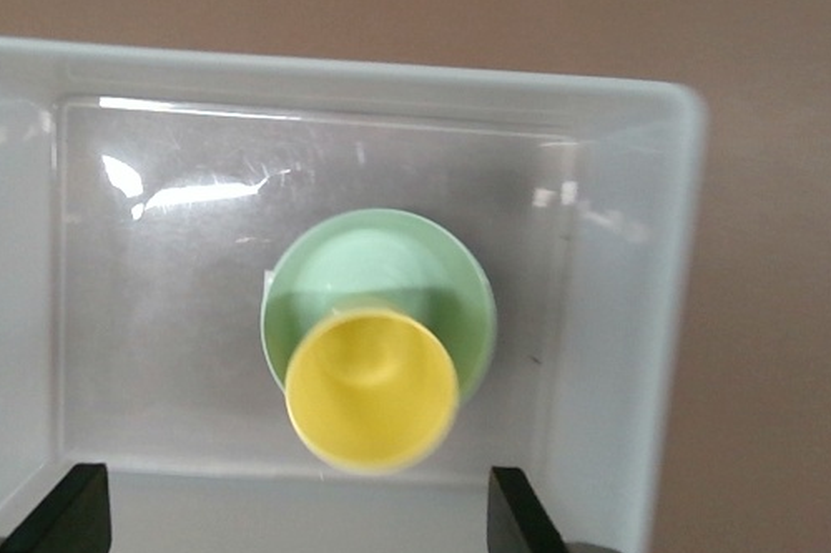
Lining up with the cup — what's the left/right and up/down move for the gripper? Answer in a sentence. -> Depth aside, aligning with the cup needs a move of 41 mm to the right and 26 mm up.
